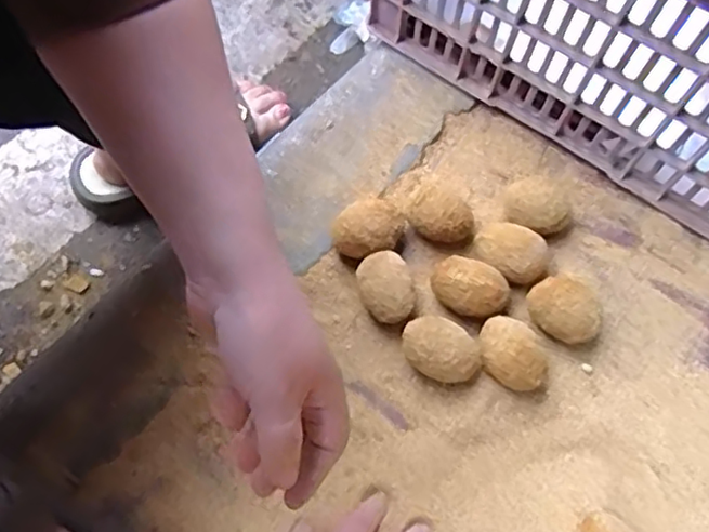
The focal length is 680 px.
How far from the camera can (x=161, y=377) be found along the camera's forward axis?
58.0cm

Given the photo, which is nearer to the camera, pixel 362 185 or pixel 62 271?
pixel 362 185

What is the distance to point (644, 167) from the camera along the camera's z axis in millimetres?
628

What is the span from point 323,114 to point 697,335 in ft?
1.295

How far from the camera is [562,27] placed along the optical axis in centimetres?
55.0

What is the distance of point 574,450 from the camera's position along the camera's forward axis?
56.6 centimetres

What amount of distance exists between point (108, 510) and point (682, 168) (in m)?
0.554

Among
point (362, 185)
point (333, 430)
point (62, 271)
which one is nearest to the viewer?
point (333, 430)

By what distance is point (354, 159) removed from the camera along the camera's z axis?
0.655 metres

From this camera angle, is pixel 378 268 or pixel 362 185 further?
pixel 362 185

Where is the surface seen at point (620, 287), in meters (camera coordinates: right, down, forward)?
(0.235, 0.018, 0.613)

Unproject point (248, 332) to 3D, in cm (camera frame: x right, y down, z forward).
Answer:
(-5.0, 3.1, 31.7)

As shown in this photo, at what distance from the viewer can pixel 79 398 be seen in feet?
1.868

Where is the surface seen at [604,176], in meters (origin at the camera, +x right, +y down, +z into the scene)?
(0.235, -0.085, 0.648)

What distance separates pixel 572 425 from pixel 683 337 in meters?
0.127

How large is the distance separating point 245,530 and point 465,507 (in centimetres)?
17.5

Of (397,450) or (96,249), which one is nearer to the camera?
(397,450)

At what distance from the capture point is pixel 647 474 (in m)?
0.557

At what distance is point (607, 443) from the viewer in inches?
22.33

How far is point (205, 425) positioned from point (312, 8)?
1.771 feet

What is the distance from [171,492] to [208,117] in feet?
1.205

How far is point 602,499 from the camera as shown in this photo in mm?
545

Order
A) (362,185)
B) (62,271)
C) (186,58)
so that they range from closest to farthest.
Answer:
(186,58) < (362,185) < (62,271)
